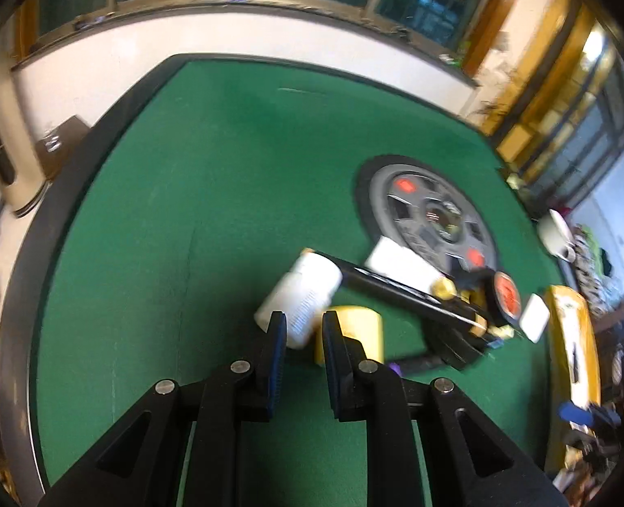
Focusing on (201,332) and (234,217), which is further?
(234,217)

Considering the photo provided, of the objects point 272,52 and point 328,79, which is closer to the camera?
point 328,79

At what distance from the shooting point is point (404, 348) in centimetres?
17.6

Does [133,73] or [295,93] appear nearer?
[295,93]

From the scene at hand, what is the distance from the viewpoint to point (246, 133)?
0.847ft

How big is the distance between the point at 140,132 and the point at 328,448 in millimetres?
359

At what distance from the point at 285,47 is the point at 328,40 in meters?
0.20

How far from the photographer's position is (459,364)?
0.15 metres

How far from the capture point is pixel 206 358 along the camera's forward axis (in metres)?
0.14

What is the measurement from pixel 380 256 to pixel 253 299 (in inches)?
3.77

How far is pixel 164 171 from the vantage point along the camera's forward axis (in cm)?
20.1

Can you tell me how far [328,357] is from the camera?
0.294 ft

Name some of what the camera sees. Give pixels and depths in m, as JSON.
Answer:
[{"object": "yellow tape roll", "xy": [357, 330], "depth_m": 0.138}, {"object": "white bottle", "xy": [301, 295], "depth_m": 0.145}]

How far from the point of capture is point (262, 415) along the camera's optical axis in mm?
65

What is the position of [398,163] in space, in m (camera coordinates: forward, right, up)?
(0.304, 0.115, 0.118)

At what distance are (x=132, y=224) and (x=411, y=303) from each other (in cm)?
22.3

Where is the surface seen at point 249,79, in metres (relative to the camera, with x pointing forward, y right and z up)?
(0.345, -0.104, 0.299)

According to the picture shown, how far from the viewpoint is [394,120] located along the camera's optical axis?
0.39m
